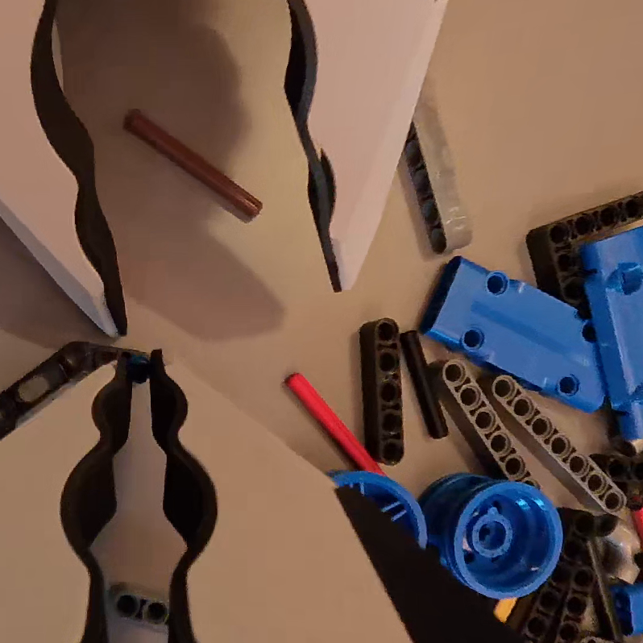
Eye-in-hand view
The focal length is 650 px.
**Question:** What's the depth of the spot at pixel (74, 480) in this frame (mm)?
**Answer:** around 87 millimetres

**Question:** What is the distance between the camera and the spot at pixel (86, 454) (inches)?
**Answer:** around 3.7 inches

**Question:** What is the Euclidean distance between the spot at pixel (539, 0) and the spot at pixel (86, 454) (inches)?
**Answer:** around 7.4 inches

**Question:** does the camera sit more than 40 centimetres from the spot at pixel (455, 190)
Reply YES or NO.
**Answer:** NO

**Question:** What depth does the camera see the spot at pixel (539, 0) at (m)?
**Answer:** around 0.220 metres

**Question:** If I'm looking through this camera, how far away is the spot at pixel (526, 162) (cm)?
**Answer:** around 21.5 centimetres

